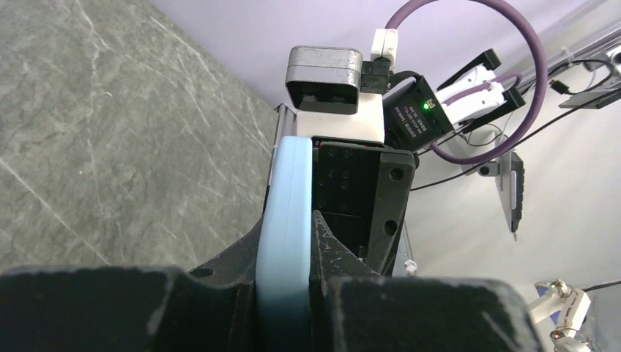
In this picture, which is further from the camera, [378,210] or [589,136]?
[589,136]

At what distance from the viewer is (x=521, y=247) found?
63.37 inches

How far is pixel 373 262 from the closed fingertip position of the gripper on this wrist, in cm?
6.6

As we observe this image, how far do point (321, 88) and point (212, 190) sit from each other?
342 millimetres

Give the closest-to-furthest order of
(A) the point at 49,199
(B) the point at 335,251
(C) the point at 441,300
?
1. (C) the point at 441,300
2. (B) the point at 335,251
3. (A) the point at 49,199

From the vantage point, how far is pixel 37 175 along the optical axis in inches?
12.25

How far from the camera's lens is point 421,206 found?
1.312 meters

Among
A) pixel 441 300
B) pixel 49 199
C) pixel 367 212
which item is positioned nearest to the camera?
pixel 441 300

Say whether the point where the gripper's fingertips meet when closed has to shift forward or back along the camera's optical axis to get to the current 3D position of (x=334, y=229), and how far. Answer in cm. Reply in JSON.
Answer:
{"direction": "forward", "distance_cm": 7.6}

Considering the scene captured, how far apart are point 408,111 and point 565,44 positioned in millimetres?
681

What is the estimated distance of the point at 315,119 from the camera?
210 millimetres

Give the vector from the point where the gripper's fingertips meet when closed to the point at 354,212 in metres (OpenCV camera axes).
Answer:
(0.037, 0.006, 0.069)

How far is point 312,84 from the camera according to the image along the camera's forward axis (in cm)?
17.6

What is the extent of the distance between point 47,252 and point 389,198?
1.022ft

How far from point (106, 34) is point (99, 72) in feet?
0.271

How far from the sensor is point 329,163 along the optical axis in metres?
0.206

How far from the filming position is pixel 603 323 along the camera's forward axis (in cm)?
196.9

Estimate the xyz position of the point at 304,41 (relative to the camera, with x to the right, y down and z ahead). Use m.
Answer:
(-0.011, -0.286, 0.661)

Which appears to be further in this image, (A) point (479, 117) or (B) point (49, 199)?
(A) point (479, 117)

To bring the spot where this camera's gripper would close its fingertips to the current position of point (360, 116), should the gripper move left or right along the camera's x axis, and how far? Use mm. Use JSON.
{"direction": "right", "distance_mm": 39}

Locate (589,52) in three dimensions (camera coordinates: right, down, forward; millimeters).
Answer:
(562, -252, 628)

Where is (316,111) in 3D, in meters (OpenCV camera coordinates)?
(0.005, -0.044, 0.206)

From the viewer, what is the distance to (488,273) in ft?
5.908

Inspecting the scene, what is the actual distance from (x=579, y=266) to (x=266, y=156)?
208.6 centimetres

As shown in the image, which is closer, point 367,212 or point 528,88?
point 367,212

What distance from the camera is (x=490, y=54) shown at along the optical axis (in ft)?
1.399
